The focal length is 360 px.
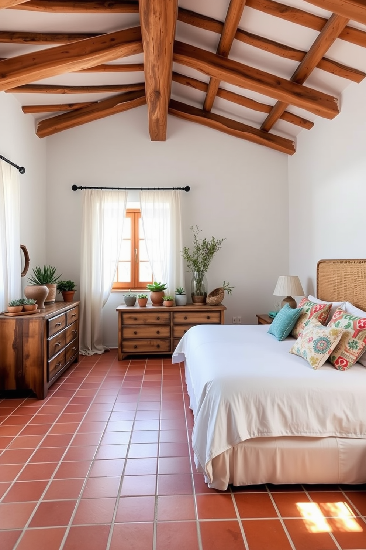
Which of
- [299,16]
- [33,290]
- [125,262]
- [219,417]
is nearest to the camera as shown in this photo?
[219,417]

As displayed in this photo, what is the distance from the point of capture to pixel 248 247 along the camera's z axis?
5.16 m

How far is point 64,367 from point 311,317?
2.63 metres

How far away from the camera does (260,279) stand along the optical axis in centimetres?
517

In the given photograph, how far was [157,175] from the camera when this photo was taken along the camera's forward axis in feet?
16.6

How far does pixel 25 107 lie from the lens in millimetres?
4211

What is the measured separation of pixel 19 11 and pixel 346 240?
3.42 m

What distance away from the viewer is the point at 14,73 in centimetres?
301

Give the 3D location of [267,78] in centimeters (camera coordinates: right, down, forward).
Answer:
(86, -200, 362)

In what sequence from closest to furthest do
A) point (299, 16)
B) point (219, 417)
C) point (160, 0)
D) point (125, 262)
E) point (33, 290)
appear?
point (219, 417), point (160, 0), point (299, 16), point (33, 290), point (125, 262)

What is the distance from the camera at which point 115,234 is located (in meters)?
4.93

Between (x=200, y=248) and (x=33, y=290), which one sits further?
(x=200, y=248)

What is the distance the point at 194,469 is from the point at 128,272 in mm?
3376

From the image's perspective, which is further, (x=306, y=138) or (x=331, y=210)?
(x=306, y=138)

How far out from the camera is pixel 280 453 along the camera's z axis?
192cm

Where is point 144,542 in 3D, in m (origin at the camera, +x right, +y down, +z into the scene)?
(-0.17, 1.18, 1.57)

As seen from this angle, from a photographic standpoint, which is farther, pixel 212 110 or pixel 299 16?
pixel 212 110

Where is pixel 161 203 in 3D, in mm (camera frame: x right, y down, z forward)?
(-305, -997, 4949)

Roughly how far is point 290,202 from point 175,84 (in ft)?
7.26

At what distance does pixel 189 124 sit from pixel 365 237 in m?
3.06

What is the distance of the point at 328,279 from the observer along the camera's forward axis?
148 inches

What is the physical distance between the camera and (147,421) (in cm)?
278

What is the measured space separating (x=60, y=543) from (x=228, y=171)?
4.61 meters
